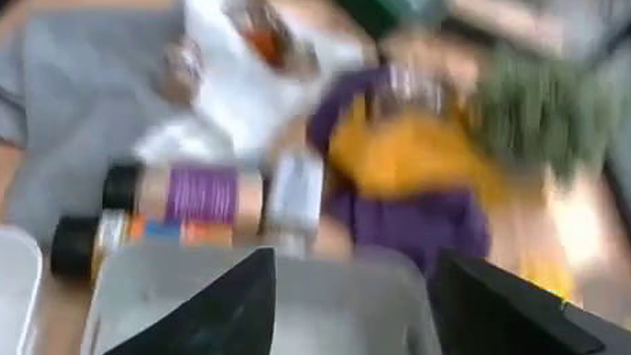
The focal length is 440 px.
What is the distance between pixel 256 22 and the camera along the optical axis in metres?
0.497

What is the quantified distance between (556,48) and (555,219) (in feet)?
1.413

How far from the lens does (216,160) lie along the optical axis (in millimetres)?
356

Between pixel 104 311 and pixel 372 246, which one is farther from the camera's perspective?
pixel 372 246

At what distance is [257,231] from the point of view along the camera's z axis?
0.330m

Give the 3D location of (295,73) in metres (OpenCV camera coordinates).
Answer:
(-0.021, -0.112, 0.483)

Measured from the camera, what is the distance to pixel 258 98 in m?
0.450

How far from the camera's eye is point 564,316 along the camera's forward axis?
68 millimetres

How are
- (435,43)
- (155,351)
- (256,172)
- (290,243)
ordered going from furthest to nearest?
(435,43)
(256,172)
(290,243)
(155,351)

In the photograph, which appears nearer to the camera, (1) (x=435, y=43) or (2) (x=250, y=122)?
(2) (x=250, y=122)

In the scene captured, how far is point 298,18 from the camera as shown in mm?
592

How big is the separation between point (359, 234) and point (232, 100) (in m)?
0.179

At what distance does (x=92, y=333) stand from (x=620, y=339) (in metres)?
0.223

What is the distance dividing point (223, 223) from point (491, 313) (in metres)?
0.262

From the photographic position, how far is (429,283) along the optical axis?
36.9cm

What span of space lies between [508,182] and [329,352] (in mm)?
264

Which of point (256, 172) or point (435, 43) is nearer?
point (256, 172)

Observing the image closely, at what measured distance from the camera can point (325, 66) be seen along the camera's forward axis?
518 mm

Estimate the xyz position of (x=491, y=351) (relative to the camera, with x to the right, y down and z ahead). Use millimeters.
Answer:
(31, 31, 78)

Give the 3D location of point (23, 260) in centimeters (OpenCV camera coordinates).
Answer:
(-16.0, 4.5, 23.6)

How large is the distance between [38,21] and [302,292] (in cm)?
34.5

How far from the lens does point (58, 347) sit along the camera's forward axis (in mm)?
270

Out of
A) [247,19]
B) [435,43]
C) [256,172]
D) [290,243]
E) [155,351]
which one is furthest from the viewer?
[435,43]
